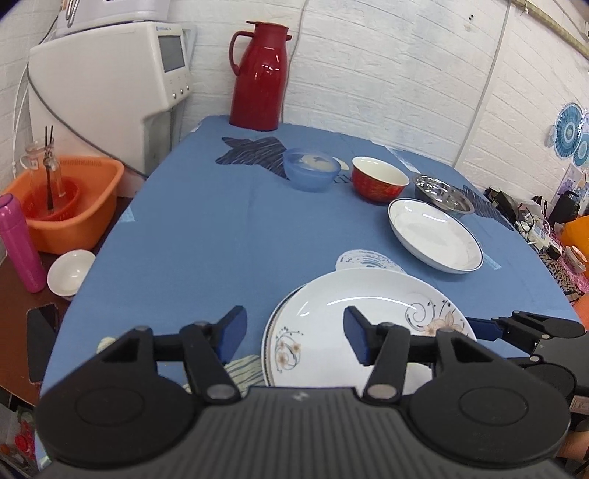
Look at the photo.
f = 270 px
Tell me by how much the point at <327, 139> is farther from the camera than the point at <170, 160>. Round it. -> 0.29 m
How far does the blue tablecloth @ <206, 235> sit from the point at <76, 318>? Round it. Write 'N/A' for anything that's not in the picture. -> 0.18 m
How far does the point at <83, 143> sit from the point at <351, 20>? Round it. -> 0.80 m
